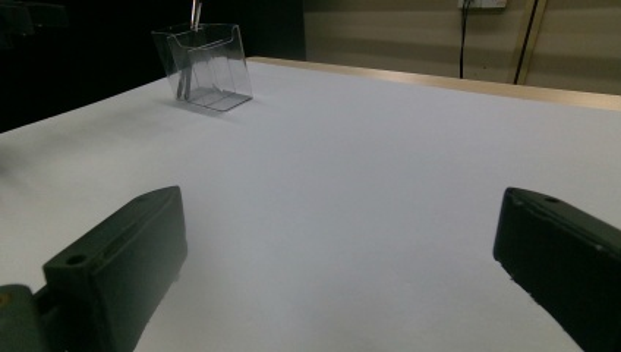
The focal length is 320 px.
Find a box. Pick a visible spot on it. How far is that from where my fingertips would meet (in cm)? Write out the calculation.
Where the fingertips would meet: at (335, 194), depth ≈ 11.2 cm
Box: at (204, 66), depth ≈ 40.6 cm
Forward = object depth − fingertip depth = 40.6 − 11.2 = 29.4 cm
Right of the fingertips ≈ -14.4 cm
Down from the fingertips ≈ -14.6 cm
Straight-line distance = √(forward² + right² + down²) = √(29.4² + (-14.4)² + (-14.6)²) = 35.8 cm
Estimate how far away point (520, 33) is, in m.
1.202
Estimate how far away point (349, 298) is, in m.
0.183
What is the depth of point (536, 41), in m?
1.200
